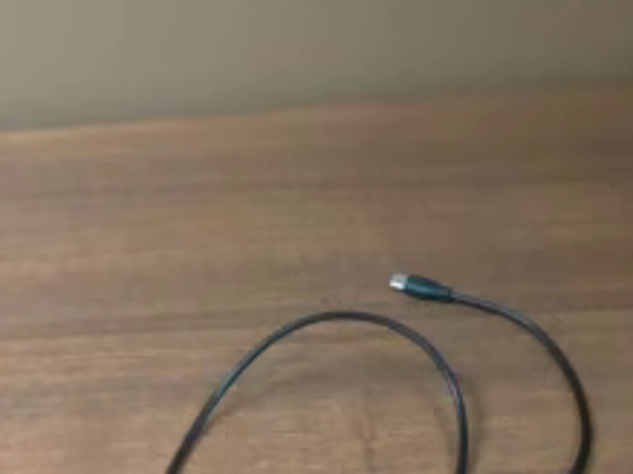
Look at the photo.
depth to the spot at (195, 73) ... 627mm
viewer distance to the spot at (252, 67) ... 631mm
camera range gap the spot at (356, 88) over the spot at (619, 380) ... 250mm
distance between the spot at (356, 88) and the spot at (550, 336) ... 279mm
